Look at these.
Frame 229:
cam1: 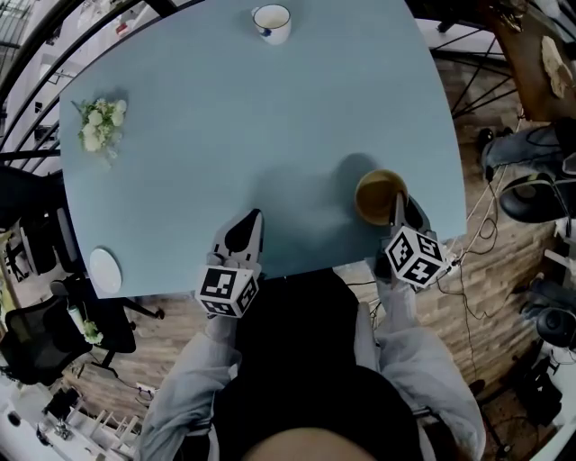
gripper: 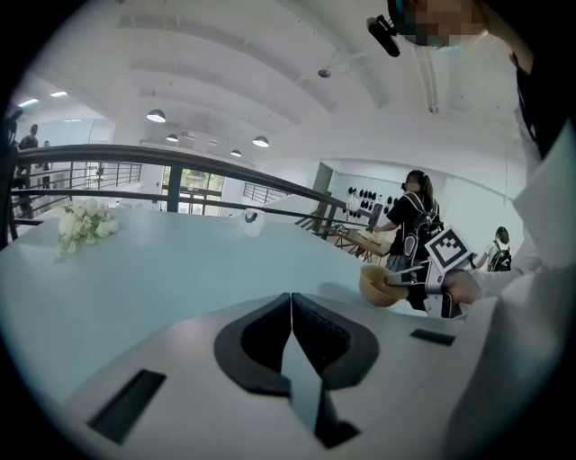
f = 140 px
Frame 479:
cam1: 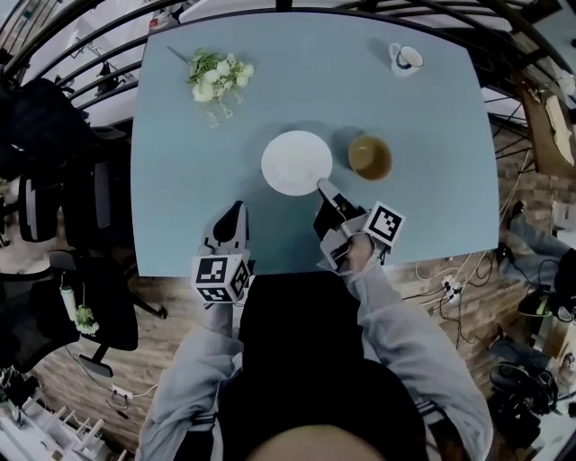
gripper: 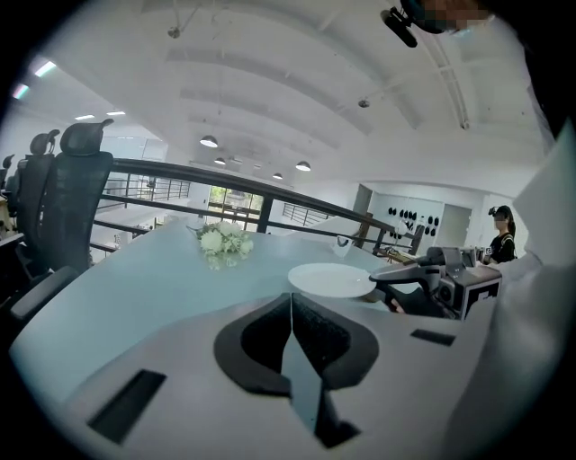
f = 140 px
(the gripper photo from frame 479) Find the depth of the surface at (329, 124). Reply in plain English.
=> The depth of the surface at (329, 124) is 3.15 m.
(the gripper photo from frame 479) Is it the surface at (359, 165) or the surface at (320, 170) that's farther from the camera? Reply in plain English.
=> Of the surface at (359, 165) and the surface at (320, 170), the more remote from the camera is the surface at (320, 170).
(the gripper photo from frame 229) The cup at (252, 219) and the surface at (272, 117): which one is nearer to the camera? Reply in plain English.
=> Of the cup at (252, 219) and the surface at (272, 117), the one in front from the camera's view is the cup at (252, 219).
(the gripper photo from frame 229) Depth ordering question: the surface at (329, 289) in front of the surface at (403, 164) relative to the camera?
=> yes
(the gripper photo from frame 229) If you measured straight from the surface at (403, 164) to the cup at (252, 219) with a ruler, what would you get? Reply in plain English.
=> The surface at (403, 164) and the cup at (252, 219) are 3.09 m apart.
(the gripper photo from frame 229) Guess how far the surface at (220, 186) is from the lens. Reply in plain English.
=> The estimated depth of the surface at (220, 186) from the camera is 5.97 m.
